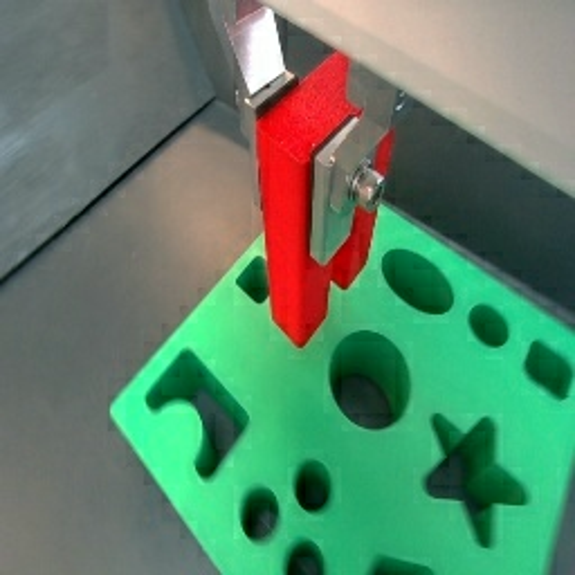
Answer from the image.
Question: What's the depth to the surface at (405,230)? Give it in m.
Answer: 0.283

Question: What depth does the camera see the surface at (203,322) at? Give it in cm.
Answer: 24.9

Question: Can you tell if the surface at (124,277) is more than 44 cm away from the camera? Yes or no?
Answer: no

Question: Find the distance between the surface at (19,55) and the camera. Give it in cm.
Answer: 33.7

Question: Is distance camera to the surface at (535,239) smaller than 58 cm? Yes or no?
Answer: yes

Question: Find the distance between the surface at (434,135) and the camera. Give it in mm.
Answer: 310

